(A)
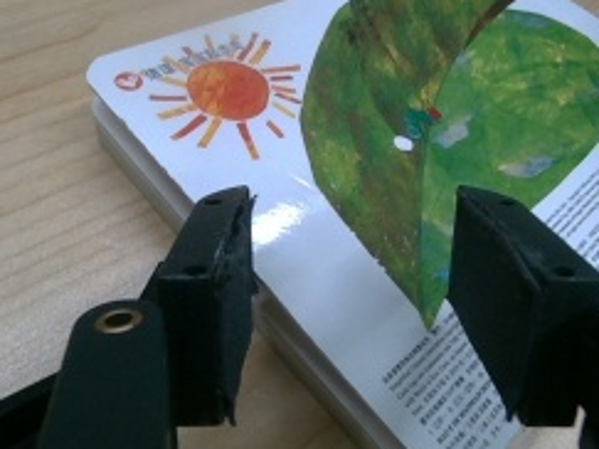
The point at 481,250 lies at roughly 3.3 in from the camera.
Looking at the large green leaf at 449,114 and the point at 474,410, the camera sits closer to the point at 474,410.
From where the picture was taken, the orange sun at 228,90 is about 5.9 in away.
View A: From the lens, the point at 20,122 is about 5.8 in away.
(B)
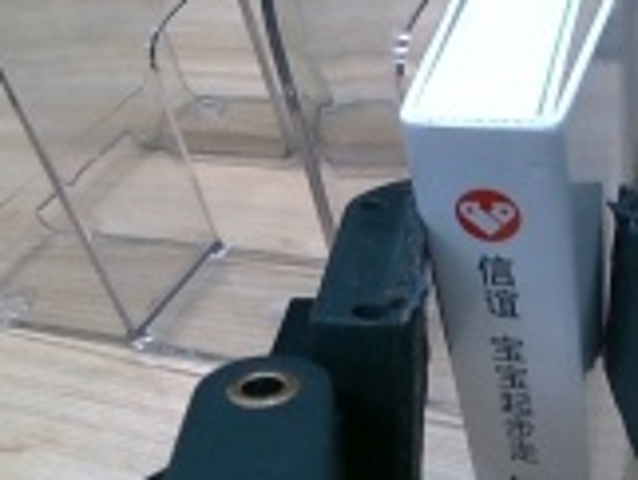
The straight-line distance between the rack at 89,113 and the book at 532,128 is 7.2 in.
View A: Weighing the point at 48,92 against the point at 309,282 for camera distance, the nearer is the point at 309,282.
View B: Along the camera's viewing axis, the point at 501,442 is 3.9 in out.
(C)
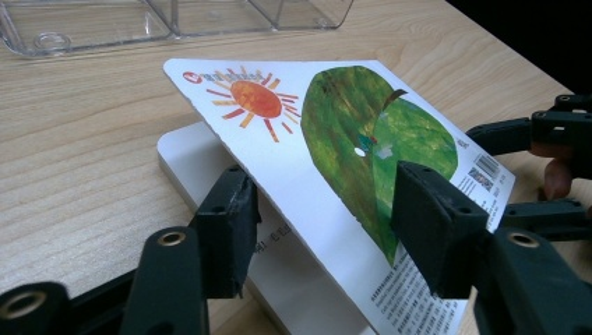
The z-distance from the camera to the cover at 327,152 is 4.5 in.
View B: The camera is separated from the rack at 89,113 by 9.4 in.
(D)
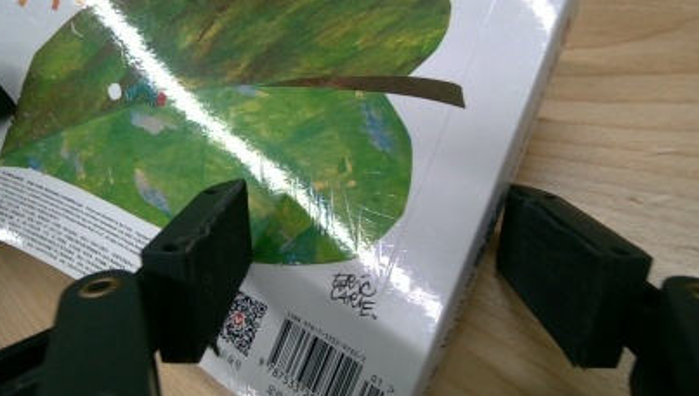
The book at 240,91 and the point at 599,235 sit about 3.5 in from each other.
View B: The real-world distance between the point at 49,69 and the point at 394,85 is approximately 3.4 in.
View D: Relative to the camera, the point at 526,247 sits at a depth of 3.2 in.
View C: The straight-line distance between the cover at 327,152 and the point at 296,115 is 0.9 in.
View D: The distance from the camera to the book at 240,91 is 4.0 in.
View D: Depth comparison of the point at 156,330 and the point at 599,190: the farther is the point at 599,190.
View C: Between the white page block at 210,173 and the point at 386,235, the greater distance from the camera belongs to the white page block at 210,173.
